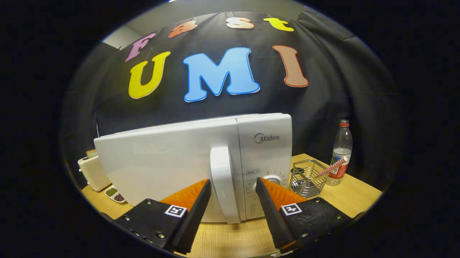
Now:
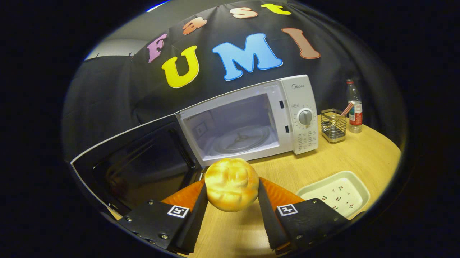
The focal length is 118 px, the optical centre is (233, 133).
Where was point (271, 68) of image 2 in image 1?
[243, 93]
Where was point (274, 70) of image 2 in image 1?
[246, 96]
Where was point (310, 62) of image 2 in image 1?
[294, 92]
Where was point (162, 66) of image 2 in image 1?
[131, 69]
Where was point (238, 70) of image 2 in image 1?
[203, 91]
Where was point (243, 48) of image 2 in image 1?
[217, 63]
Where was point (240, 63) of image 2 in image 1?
[208, 81]
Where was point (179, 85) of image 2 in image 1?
[136, 96]
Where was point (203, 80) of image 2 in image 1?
[163, 95]
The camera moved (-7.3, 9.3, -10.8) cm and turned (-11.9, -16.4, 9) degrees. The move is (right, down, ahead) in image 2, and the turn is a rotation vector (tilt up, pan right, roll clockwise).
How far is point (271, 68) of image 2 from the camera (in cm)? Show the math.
Same point in image 1: (243, 93)
Lens distortion: too large to triangulate
Estimated depth ≈ 49.9 cm
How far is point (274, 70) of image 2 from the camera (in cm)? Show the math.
Same point in image 1: (246, 96)
Lens distortion: too large to triangulate
Estimated depth ≈ 50.1 cm
